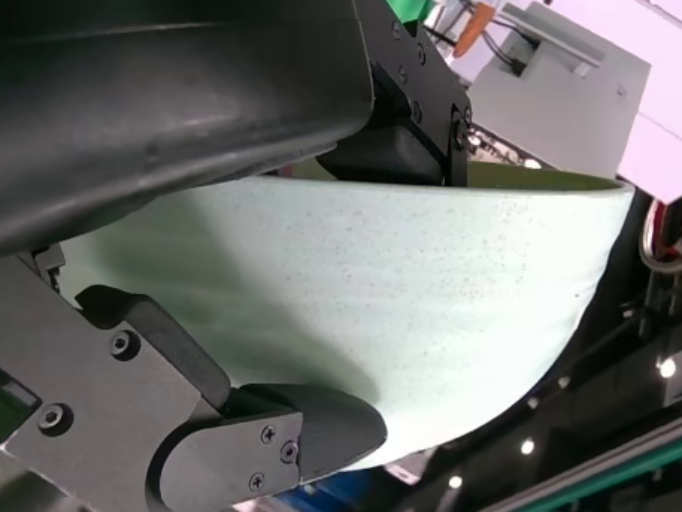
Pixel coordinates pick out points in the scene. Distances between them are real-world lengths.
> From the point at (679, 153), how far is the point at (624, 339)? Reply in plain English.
Measured point to point, the point at (679, 153) and the point at (624, 339) are 10.5 ft apart.
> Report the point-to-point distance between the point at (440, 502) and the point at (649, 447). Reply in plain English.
The distance from the point at (440, 502) to the point at (649, 447) is 10.3 ft.
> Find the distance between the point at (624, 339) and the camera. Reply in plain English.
The depth of the point at (624, 339) is 15.7 ft.
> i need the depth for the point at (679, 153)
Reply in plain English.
From where the picture was taken, the point at (679, 153) is about 6.7 ft away.
